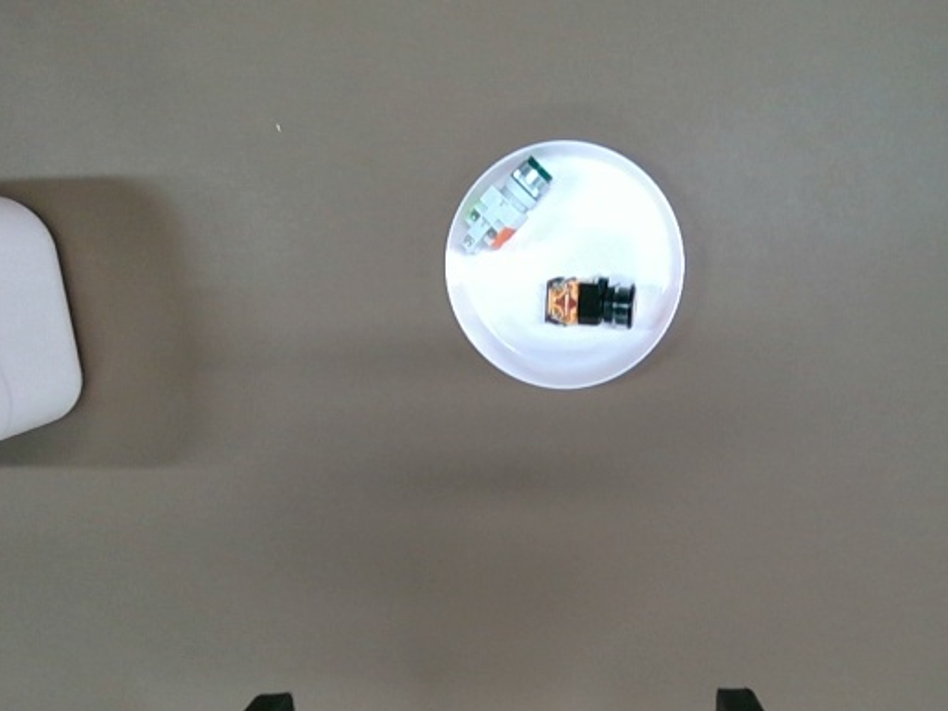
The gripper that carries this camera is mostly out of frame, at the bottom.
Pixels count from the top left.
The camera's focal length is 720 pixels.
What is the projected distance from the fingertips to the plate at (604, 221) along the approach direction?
roughly 16 inches
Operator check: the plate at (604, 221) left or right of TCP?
right
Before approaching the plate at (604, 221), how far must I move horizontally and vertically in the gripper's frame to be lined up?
2 inches right and 7 inches up
